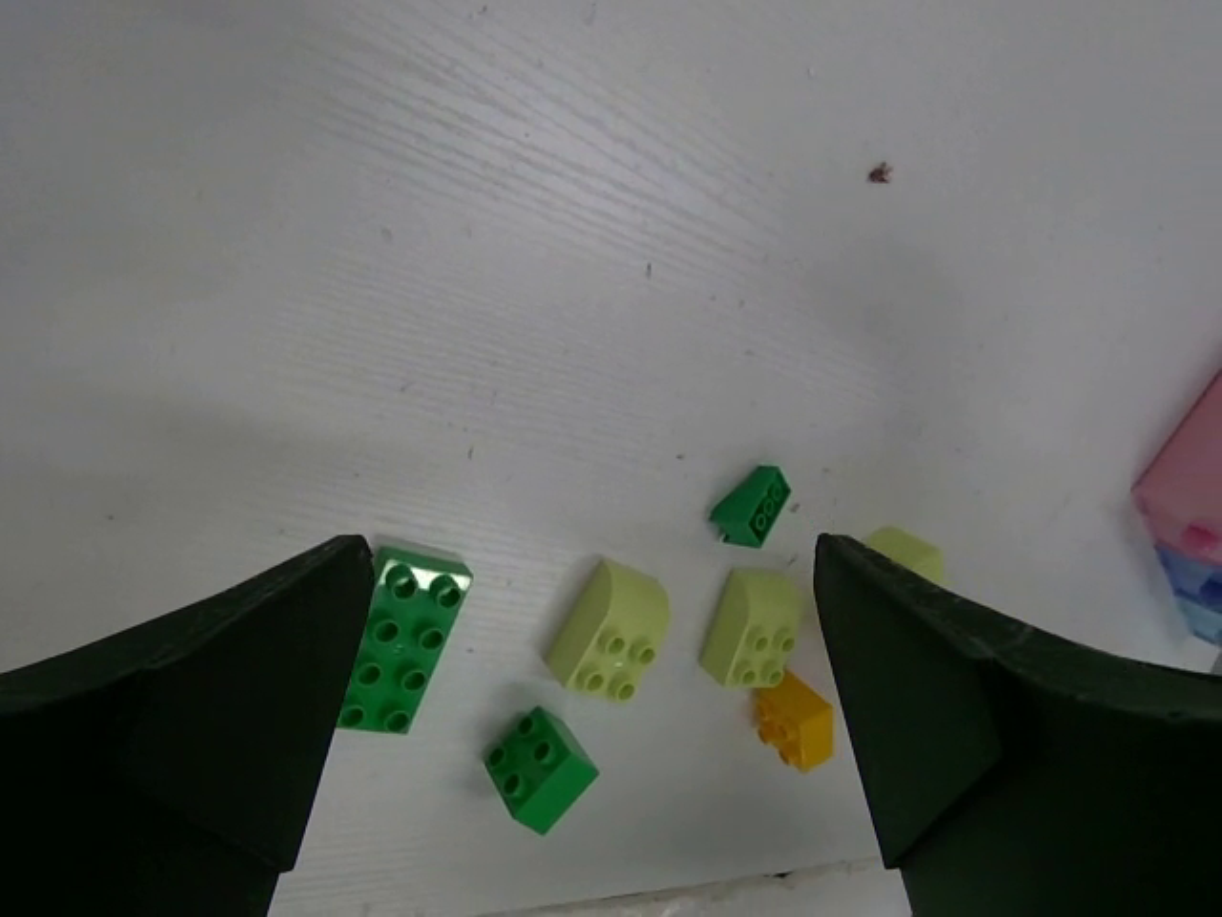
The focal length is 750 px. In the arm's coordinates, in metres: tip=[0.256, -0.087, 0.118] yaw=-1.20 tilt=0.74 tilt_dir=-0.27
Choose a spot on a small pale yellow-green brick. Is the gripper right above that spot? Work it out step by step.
Small pale yellow-green brick: at (749, 644)
Going straight down, the gripper lands at: (435, 427)
Error right in the picture ~ 0.120 m
Error up in the picture ~ -0.108 m
Picture right, in the arm's axes = (cos(yaw), sin(yaw)) = (cos(-1.20), sin(-1.20)) = (0.362, -0.932)
Picture up, in the arm's axes = (-sin(yaw), cos(yaw)) = (0.932, 0.362)
Move = error right * picture right + error up * picture up = 0.120 * (0.362, -0.932) + (-0.108) * (0.932, 0.362) = (-0.057, -0.151) m
Target = tip + move = (0.256, -0.087) + (-0.057, -0.151) = (0.199, -0.238) m
Distance to move = sqrt((-0.057)**2 + (-0.151)**2) = 0.161 m
Lined up (within 0.02 m)? 0.161 >= 0.02, so no
